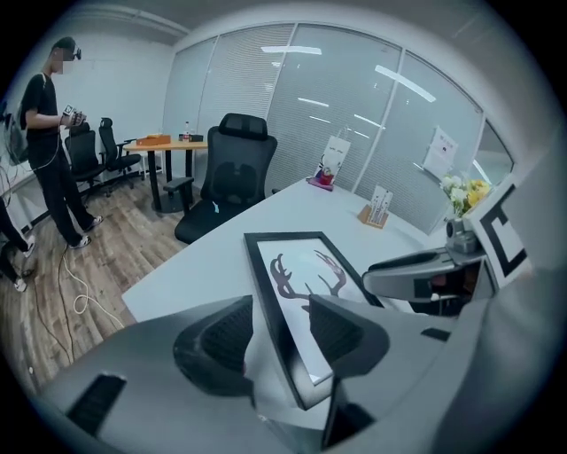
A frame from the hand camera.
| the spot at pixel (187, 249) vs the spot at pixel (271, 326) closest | the spot at pixel (271, 326) |
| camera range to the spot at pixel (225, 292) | 0.14 meters |
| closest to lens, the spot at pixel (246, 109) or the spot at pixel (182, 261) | the spot at pixel (182, 261) |
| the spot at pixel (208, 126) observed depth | 1.44 meters |
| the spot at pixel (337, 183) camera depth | 1.26 meters |
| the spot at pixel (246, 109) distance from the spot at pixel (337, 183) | 1.33 meters |
